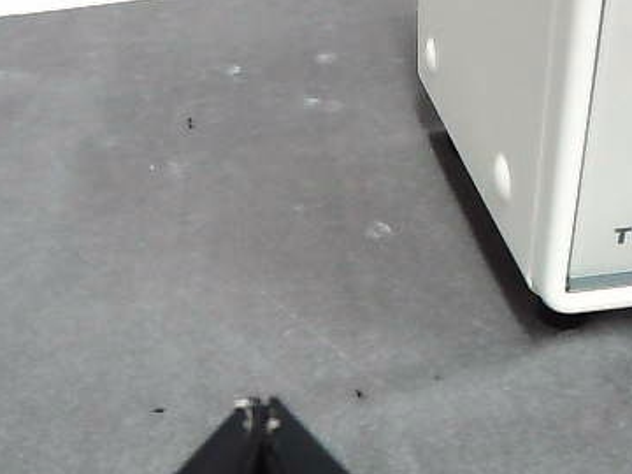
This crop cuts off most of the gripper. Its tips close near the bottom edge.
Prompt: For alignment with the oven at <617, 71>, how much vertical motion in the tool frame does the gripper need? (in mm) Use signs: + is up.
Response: 44

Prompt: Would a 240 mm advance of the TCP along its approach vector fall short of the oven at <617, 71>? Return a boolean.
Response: False

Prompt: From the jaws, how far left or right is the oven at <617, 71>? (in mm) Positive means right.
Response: 95

